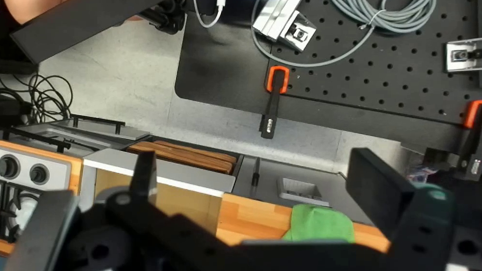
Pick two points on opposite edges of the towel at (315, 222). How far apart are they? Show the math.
Physical size ~ 11.9 cm
Edges: (289, 222), (353, 223)
Apparent size = sqrt((353 - 289)**2 + (223 - 222)**2) = 64 px
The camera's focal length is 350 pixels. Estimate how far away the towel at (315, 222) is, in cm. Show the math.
Depth = focal length * physical size / apparent size = 350 * 11.9 / 64 = 65.1 cm
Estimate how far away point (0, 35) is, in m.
1.272
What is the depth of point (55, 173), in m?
0.823
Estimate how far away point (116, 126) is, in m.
1.253
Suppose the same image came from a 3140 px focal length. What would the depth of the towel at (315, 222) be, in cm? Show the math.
Depth = focal length * physical size / apparent size = 3140 * 11.9 / 64 = 583.8 cm
